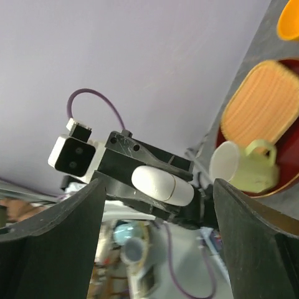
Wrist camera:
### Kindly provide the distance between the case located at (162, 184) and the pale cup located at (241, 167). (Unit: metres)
It comes to 0.258 metres.

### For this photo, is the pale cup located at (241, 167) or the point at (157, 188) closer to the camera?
The point at (157, 188) is closer to the camera.

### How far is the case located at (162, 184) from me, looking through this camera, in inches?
Depth: 7.2 inches.

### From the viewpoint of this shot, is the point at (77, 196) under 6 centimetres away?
nope

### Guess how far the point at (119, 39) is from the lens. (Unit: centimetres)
66.1 centimetres, roughly.

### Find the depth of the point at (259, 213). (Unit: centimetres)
I'd say 8.8 centimetres.

